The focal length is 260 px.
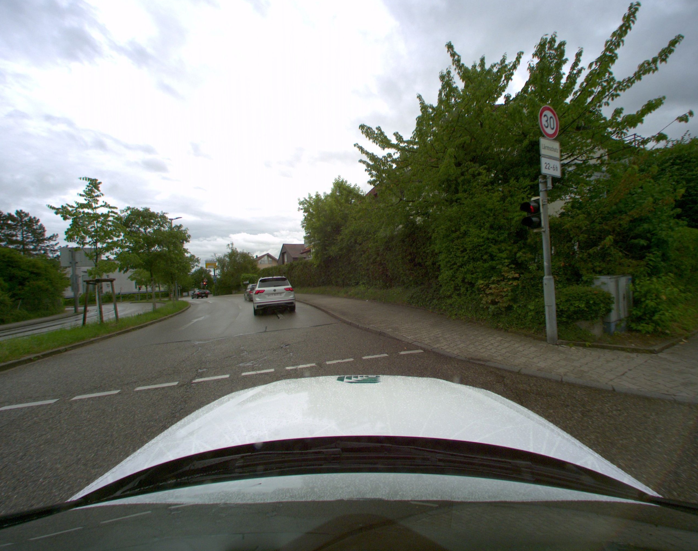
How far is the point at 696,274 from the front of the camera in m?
8.25

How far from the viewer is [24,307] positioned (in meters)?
21.6

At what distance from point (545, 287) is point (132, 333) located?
11.8 meters

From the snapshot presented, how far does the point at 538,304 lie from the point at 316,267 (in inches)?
700

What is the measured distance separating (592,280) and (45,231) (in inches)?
2737

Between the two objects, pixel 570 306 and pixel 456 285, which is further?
pixel 456 285

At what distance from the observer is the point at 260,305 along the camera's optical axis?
10803 millimetres

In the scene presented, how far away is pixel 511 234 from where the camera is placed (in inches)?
264

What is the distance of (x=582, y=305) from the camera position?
15.6ft

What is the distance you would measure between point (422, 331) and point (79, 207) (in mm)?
11969

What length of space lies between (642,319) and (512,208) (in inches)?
134

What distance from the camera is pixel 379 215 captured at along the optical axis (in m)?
11.1

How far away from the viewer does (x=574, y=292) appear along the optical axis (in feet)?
16.1

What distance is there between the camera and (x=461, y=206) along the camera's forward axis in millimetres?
7110

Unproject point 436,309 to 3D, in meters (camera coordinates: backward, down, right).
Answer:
(-8.17, 1.06, 2.75)

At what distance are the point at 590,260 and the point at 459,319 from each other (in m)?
3.09

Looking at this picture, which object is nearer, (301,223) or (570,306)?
(570,306)

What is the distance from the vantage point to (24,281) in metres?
25.7

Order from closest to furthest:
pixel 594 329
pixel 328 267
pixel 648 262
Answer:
pixel 594 329 < pixel 648 262 < pixel 328 267

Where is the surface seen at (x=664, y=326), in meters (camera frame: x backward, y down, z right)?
(-5.31, 1.04, 6.53)

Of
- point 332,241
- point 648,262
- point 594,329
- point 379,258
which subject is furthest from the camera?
point 332,241

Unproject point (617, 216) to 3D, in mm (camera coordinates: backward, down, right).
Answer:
(-6045, -1377, 6310)

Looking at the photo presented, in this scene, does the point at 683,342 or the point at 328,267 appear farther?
the point at 328,267
